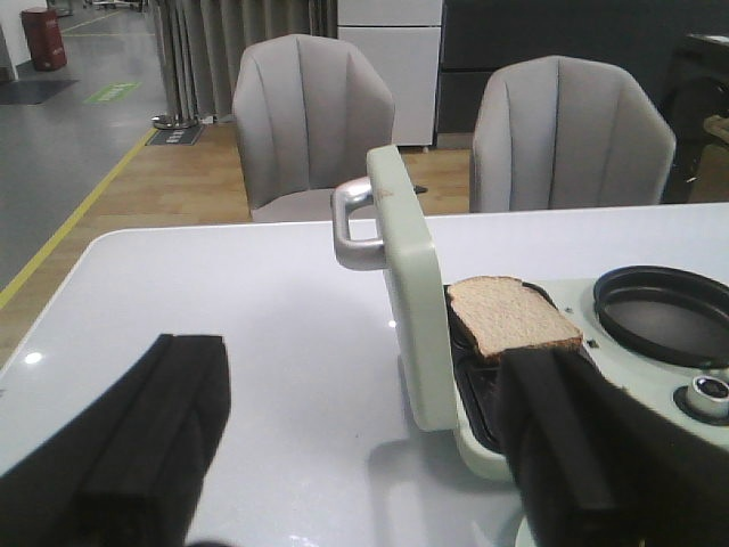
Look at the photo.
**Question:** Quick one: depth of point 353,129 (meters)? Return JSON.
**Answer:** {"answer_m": 1.723}

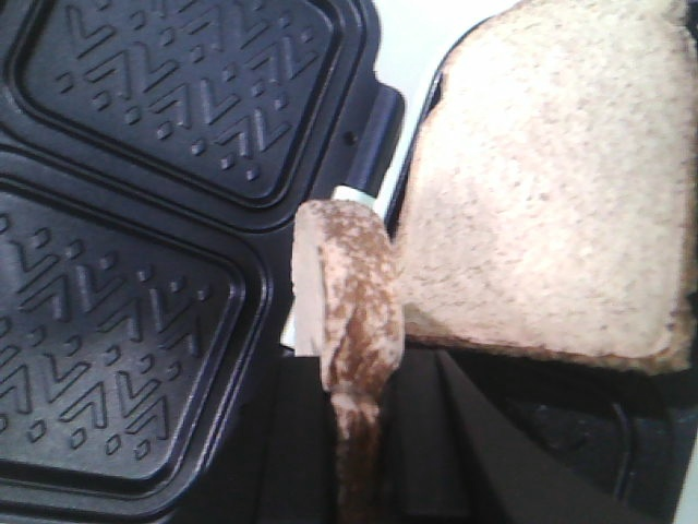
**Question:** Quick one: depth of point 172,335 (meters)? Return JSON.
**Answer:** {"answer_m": 0.218}

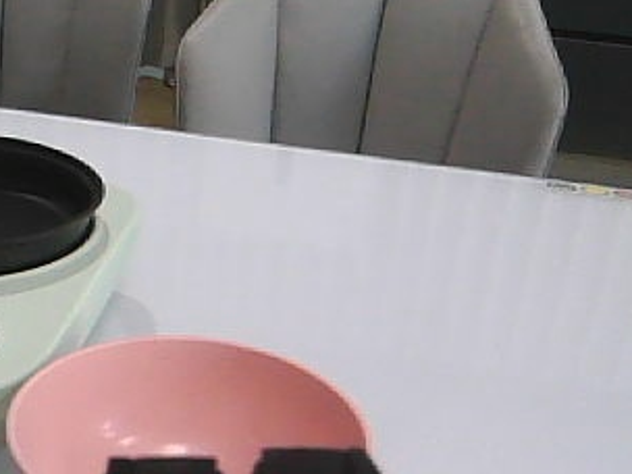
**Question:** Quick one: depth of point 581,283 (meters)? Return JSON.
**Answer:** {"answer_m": 0.705}

